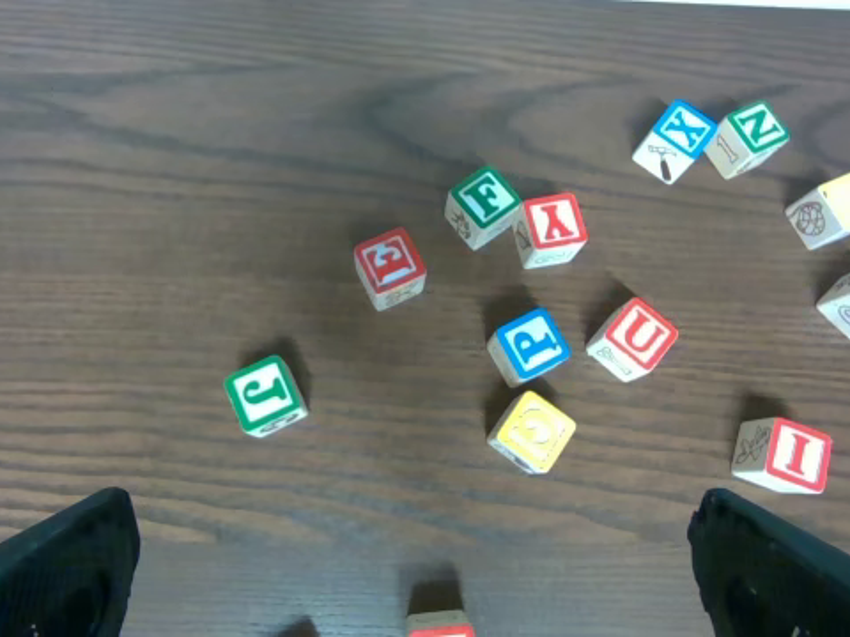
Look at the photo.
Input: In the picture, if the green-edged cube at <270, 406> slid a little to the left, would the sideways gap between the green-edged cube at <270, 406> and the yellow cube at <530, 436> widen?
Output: yes
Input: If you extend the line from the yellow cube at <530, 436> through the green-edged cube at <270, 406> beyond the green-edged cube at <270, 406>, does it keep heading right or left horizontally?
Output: left
